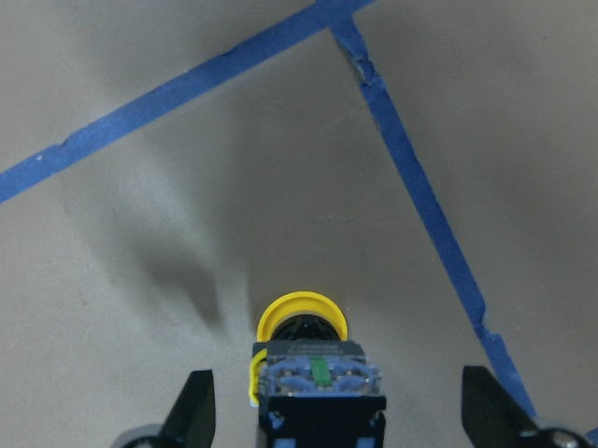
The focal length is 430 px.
The separation between the fingertips and the yellow button at [301, 317] measures three centimetres.
